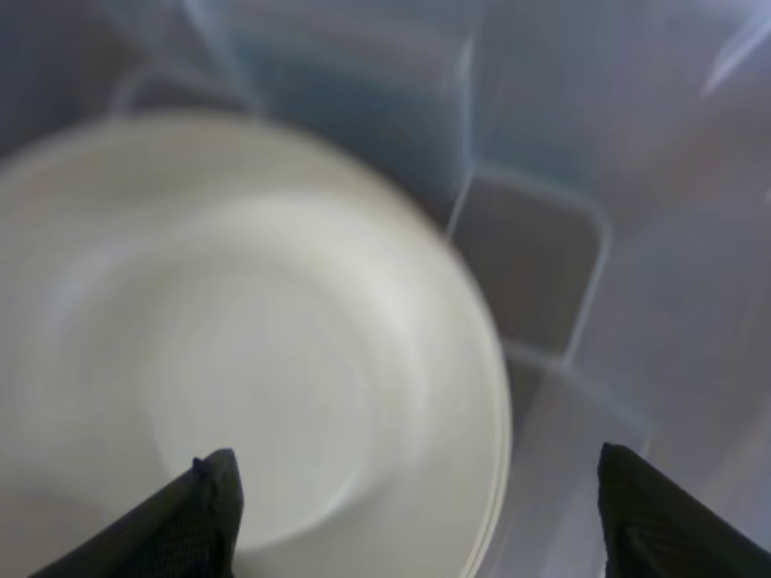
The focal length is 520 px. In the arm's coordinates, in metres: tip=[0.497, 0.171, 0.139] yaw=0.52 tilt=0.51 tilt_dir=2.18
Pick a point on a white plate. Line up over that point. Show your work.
White plate: pixel (183, 296)
Going straight down, the gripper lands at: (420, 401)
Gap right in the picture ~ -0.099 m
Gap up in the picture ~ 0.041 m
Picture right, in the arm's axes = (cos(yaw), sin(yaw)) = (cos(0.52), sin(0.52)) = (0.868, 0.497)
Picture up, in the arm's axes = (-sin(yaw), cos(yaw)) = (-0.497, 0.868)
Move = gap right * picture right + gap up * picture up = -0.099 * (0.868, 0.497) + 0.041 * (-0.497, 0.868) = (-0.106, -0.014) m
Goal = tip + move = (0.497, 0.171) + (-0.106, -0.014) = (0.391, 0.157) m
Length of the move = sqrt((-0.106)**2 + (-0.014)**2) = 0.107 m
Lined up already (within 0.02 m)? 0.107 >= 0.02, so no
